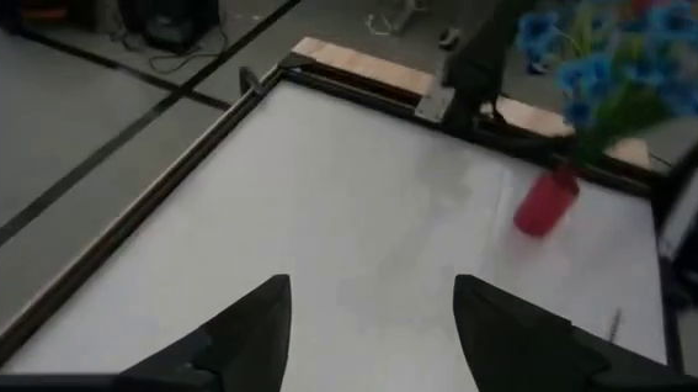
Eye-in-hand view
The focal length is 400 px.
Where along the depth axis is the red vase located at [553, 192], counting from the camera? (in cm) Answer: ~57.5 cm.
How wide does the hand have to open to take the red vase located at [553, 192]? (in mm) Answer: ~58 mm.
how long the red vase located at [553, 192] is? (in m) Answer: ~0.121 m.
